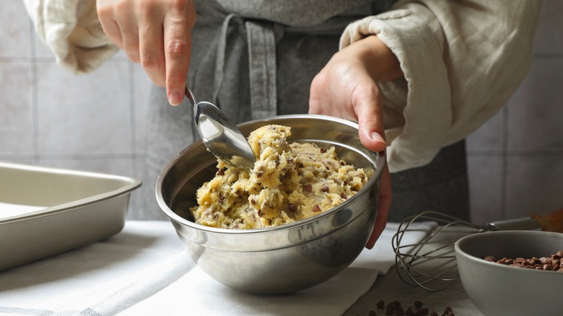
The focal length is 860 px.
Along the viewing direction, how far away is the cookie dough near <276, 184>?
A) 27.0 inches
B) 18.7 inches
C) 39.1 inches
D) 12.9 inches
A)
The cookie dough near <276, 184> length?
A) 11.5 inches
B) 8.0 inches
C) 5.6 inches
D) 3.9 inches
C)
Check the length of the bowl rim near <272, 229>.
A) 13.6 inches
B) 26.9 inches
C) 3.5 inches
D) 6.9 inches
D)
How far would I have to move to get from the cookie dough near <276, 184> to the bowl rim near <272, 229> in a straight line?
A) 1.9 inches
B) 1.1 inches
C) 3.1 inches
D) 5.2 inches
C)
